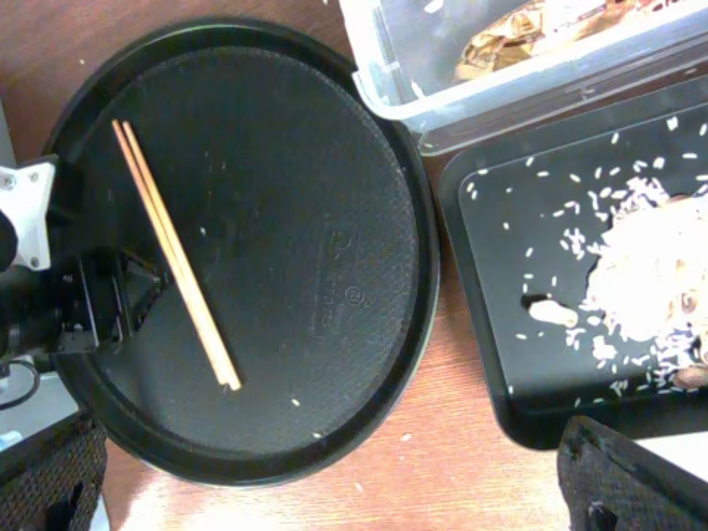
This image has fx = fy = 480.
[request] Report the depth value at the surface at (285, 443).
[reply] Around 376 millimeters.
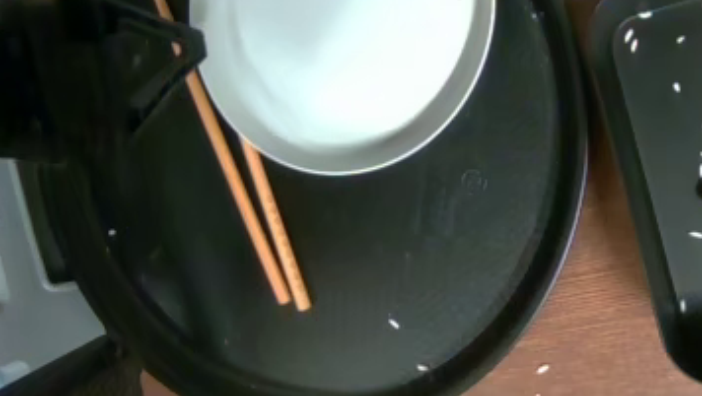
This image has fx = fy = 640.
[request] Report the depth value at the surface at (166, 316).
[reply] Around 457 millimeters.
